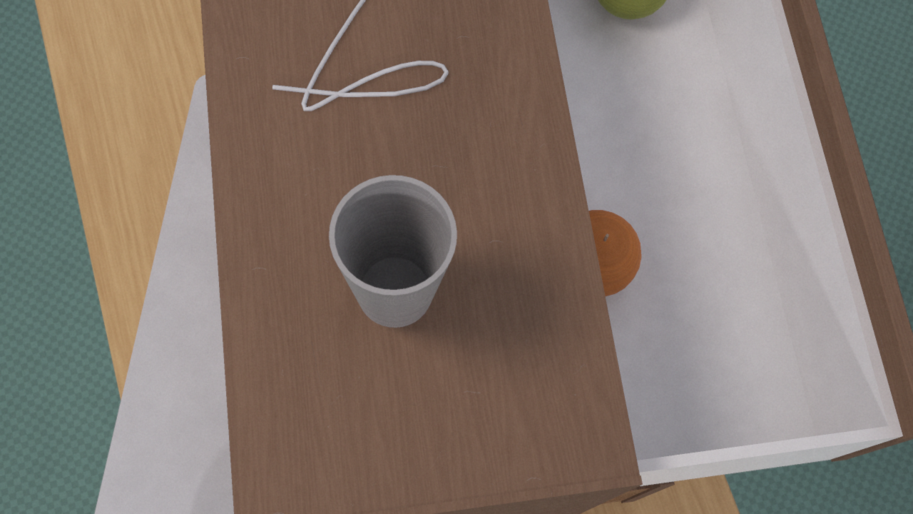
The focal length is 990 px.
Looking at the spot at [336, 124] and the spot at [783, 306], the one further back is the spot at [783, 306].
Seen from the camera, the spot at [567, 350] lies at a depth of 0.64 metres.
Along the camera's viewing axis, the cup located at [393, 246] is 0.64 metres out.
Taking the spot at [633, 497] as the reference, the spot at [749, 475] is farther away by 0.98 metres.
